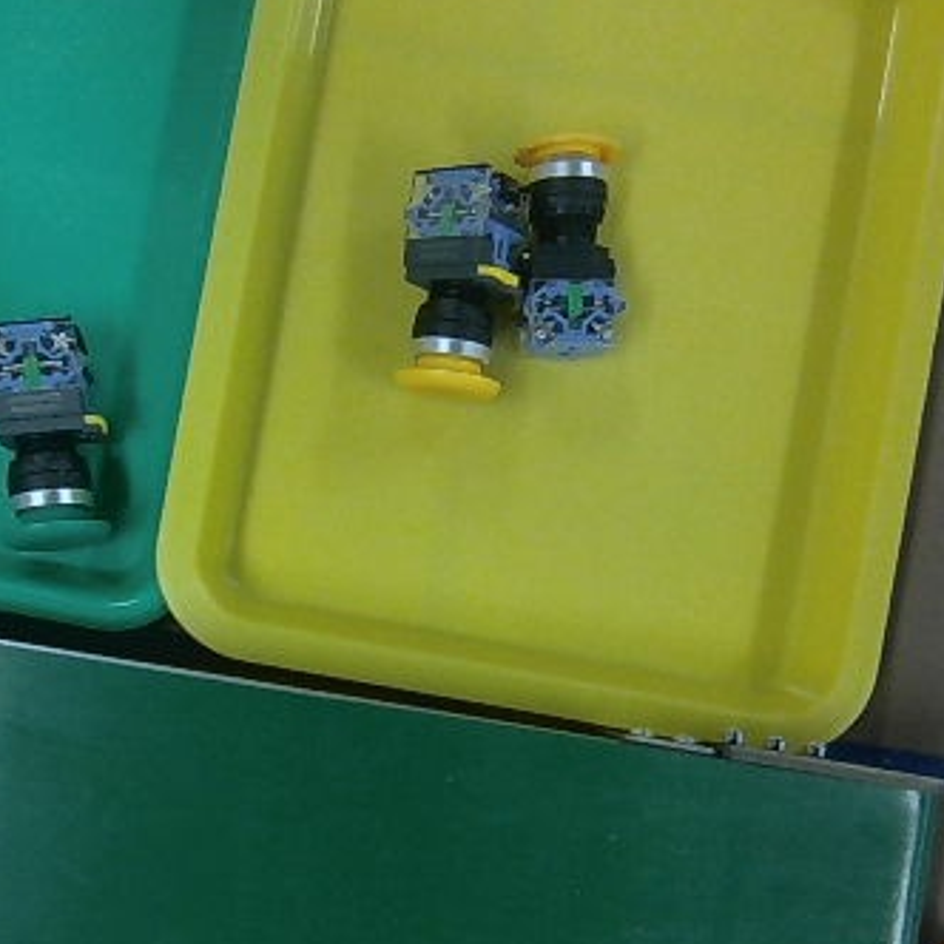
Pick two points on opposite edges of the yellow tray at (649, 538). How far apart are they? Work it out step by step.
Actual size ≈ 25.9 cm
Opposite edges: (215, 246), (927, 365)
Apparent size = √((927 − 215)² + (365 − 246)²) = 722 px
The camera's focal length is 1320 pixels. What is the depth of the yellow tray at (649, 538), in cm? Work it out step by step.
Depth = focal length × actual size ÷ apparent size = 1320 × 25.9 ÷ 722 = 47.4 cm
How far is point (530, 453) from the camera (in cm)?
49.8
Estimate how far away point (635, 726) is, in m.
0.471
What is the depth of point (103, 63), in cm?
48.7
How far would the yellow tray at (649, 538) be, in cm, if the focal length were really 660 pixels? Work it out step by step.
Depth = focal length × actual size ÷ apparent size = 660 × 25.9 ÷ 722 = 23.7 cm
